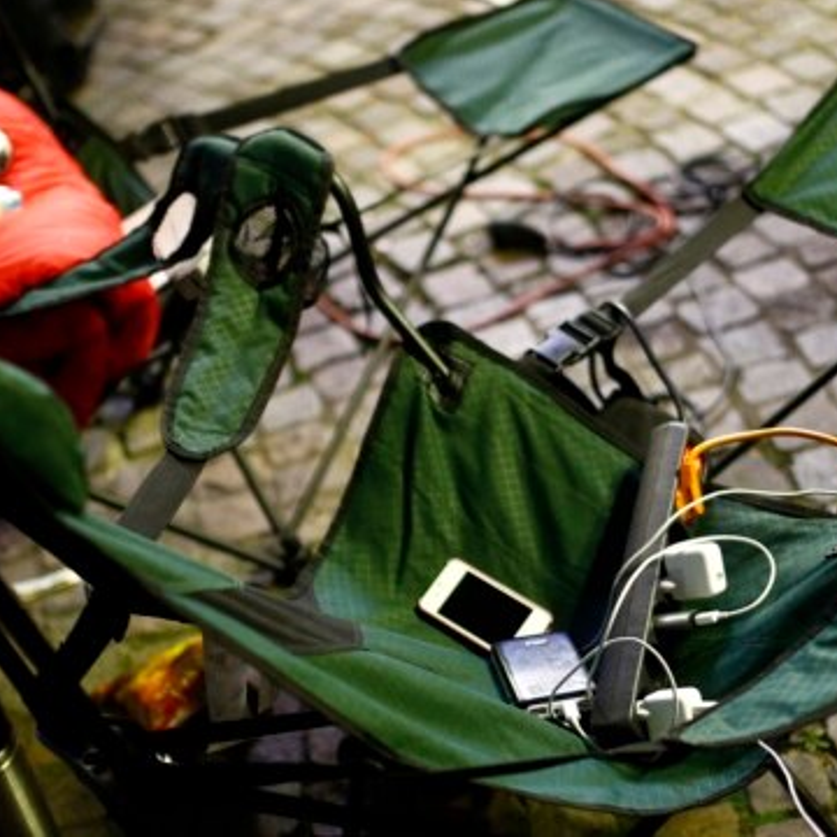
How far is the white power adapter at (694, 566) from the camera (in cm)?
201.4
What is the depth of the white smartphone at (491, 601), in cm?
218.6
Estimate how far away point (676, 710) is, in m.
1.796
